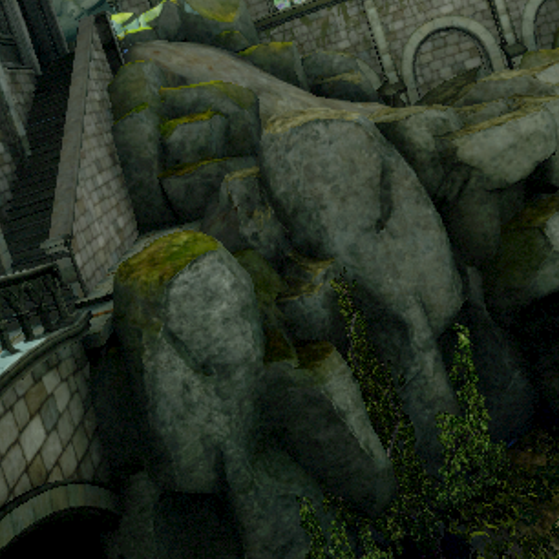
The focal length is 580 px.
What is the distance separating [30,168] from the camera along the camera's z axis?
1493cm

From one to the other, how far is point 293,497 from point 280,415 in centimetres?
134

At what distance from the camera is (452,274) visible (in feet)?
43.4

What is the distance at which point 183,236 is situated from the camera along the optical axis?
1151 cm

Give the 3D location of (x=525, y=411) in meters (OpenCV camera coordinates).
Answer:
(5.04, 2.60, 14.50)

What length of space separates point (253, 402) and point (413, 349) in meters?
3.75

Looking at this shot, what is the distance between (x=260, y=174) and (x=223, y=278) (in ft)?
12.3

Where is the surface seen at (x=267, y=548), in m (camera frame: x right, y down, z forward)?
(-0.33, 4.40, 11.13)

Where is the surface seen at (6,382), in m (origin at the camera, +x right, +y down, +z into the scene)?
(-3.61, 1.36, 7.65)

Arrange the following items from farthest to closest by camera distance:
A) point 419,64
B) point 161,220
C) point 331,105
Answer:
point 419,64
point 331,105
point 161,220

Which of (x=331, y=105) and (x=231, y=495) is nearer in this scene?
(x=231, y=495)

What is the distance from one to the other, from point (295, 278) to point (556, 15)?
20.3m

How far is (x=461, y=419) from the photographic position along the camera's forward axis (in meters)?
13.3

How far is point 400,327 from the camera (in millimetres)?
13023

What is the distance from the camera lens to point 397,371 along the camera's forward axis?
13.0 meters

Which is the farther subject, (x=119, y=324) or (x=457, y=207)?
(x=457, y=207)

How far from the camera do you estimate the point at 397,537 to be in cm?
1252

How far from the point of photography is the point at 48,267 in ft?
32.5

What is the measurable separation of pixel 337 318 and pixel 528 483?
4.93 metres

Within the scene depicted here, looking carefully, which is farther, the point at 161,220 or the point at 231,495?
the point at 161,220

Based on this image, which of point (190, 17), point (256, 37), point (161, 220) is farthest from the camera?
point (256, 37)

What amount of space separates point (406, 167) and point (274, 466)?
20.9ft

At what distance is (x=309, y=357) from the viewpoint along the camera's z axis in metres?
11.5
